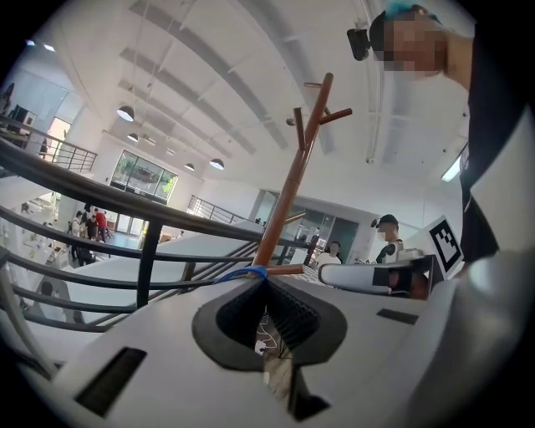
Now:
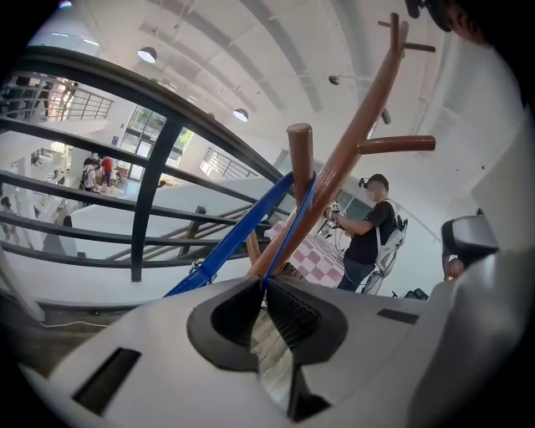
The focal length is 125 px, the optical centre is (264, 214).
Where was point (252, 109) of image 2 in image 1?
[227, 155]
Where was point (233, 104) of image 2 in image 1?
[209, 153]
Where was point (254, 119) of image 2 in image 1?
[230, 166]
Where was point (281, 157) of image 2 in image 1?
[260, 196]
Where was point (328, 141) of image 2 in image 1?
hidden
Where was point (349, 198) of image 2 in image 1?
[332, 219]
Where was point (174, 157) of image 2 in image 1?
hidden
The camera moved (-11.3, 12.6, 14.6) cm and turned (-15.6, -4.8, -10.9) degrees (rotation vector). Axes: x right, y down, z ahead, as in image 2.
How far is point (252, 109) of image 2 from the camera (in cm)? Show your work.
Match in image 1: (227, 155)
Lens distortion: too large to triangulate
Depth by eye ~ 416.0 cm
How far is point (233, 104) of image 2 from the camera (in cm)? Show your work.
Match in image 1: (209, 153)
Lens distortion: too large to triangulate
Depth by eye ~ 413.0 cm
